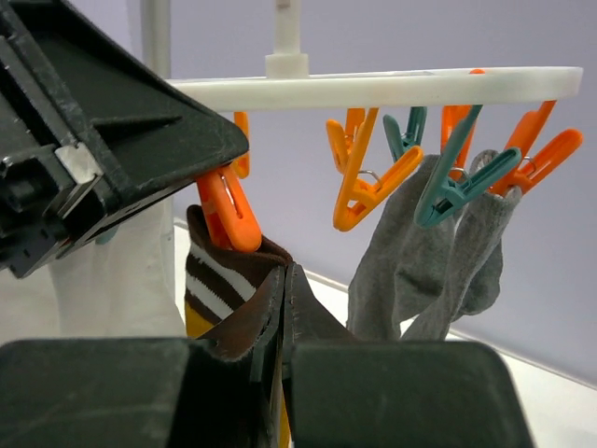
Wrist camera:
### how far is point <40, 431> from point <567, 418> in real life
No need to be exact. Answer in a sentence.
Point <40, 431> lies at a distance from point <567, 418> of about 0.70 meters.

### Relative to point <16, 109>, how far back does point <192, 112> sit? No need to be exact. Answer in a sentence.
From the camera, point <192, 112> is more distant than point <16, 109> by 0.06 meters.

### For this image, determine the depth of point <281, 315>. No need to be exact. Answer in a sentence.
The camera is separated from point <281, 315> by 0.10 meters.

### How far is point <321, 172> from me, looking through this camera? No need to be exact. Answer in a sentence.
As far as I can tell, point <321, 172> is 0.64 meters from the camera.

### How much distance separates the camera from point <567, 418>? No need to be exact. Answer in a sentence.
From the viewpoint of this photo, point <567, 418> is 0.53 meters away.

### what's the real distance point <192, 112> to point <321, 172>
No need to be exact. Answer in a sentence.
Point <321, 172> lies at a distance from point <192, 112> of about 0.51 meters.

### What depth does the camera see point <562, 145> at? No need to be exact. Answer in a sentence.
Looking through the camera, point <562, 145> is about 0.17 meters away.

